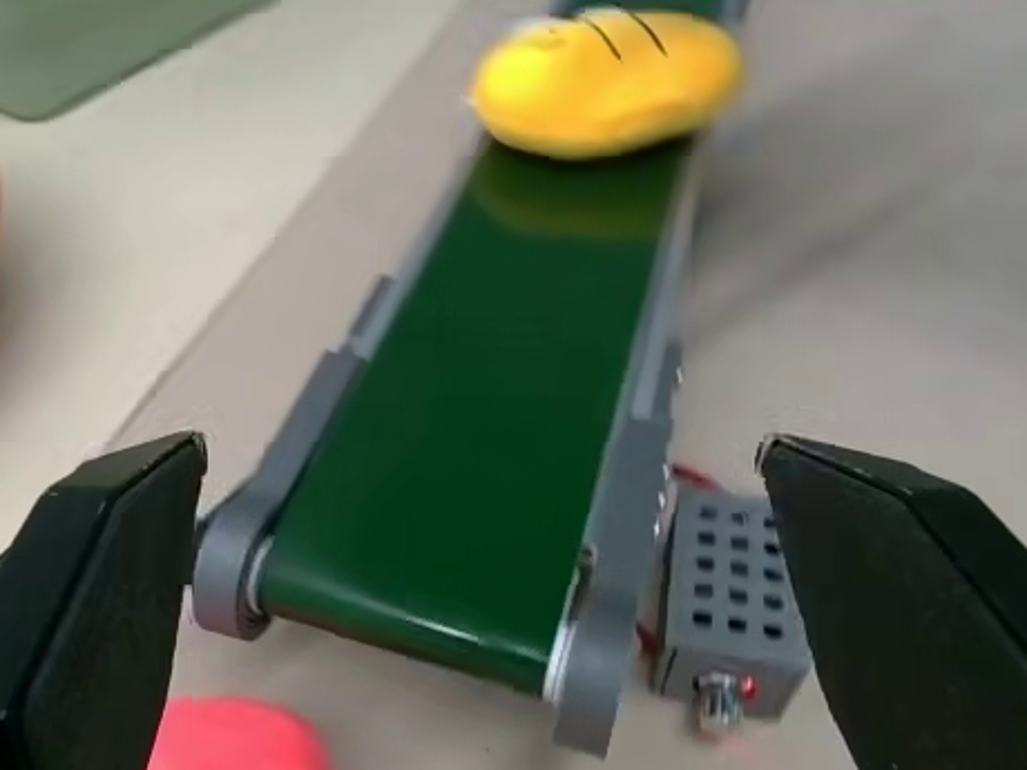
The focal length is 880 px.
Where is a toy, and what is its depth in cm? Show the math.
Pixel: (608, 81)
Opposite edges: (479, 113), (737, 48)
Size in the image = √((737 - 479)² + (113 - 48)²) = 266 px
Physical size ≈ 10.3 cm
Distance from the camera = focal length × physical size / size in the image = 880 × 10.3 / 266 = 34.1 cm
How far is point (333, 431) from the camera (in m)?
0.256
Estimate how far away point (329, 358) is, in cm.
27.8
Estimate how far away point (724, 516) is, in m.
0.264
